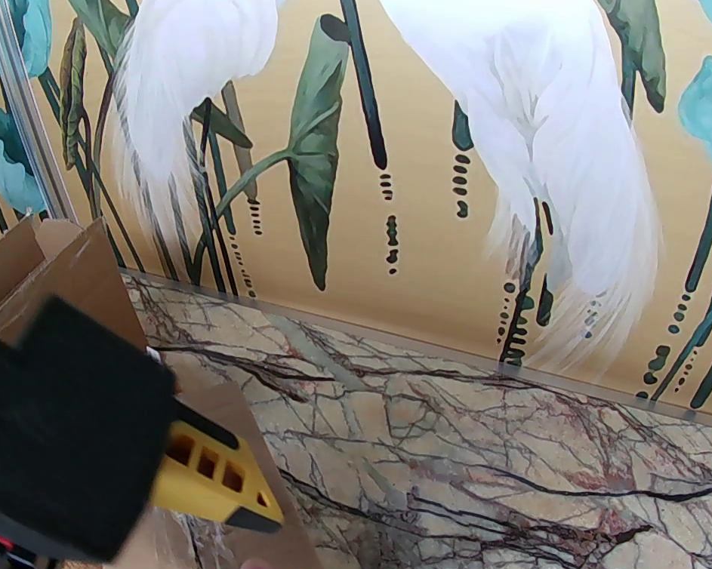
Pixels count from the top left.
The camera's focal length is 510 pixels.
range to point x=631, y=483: 0.454 metres
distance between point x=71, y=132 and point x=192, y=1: 0.357 metres
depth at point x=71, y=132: 0.707 metres
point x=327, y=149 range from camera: 0.561 metres
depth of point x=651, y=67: 0.364 metres
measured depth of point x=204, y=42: 0.530 metres
